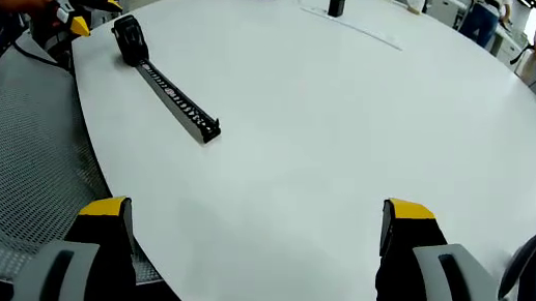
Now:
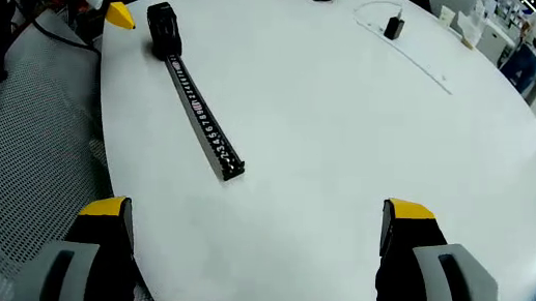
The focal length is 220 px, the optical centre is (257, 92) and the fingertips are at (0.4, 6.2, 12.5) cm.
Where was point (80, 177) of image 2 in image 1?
[72, 171]
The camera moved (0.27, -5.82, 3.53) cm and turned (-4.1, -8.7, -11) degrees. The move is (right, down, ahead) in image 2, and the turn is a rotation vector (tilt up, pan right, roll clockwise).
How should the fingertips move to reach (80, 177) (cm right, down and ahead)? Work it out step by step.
Match in image 1: (72, 171)
Lens distortion: too large to triangulate
Depth ≈ 18.1 cm
Right of the camera ≈ -20.8 cm
Down from the camera ≈ 9.9 cm
From the fingertips = (right, down, depth) − fingertips = (-20.8, 9.9, 18.1) − (0.4, 6.2, 12.5) = (-21.2, 3.7, 5.6) cm
Between the fingers? no
